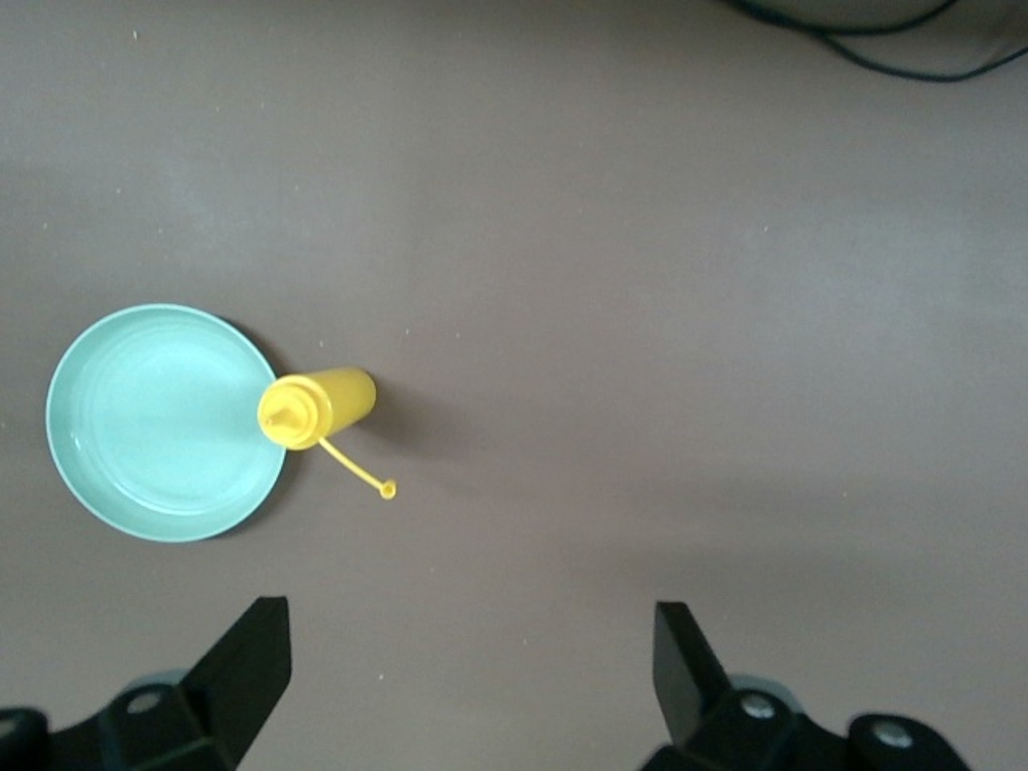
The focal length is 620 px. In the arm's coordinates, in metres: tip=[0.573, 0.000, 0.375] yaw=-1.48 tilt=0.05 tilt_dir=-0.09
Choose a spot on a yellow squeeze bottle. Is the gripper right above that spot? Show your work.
Yellow squeeze bottle: at (305, 408)
Where the gripper would land: (498, 427)
Error right in the image: about -0.117 m
Error up in the image: about 0.034 m
Image right, in the arm's axes = (cos(yaw), sin(yaw)) = (cos(-1.48), sin(-1.48)) = (0.091, -0.996)
Image up, in the arm's axes = (-sin(yaw), cos(yaw)) = (0.996, 0.091)
Move = error right * image right + error up * image up = -0.117 * (0.091, -0.996) + 0.034 * (0.996, 0.091) = (0.023, 0.120) m
Goal = tip + move = (0.573, 0.000) + (0.023, 0.120) = (0.596, 0.120) m
Distance to move = sqrt(0.023^2 + 0.120^2) = 0.122 m
Lined up (within 0.02 m)? 0.122 >= 0.02, so no
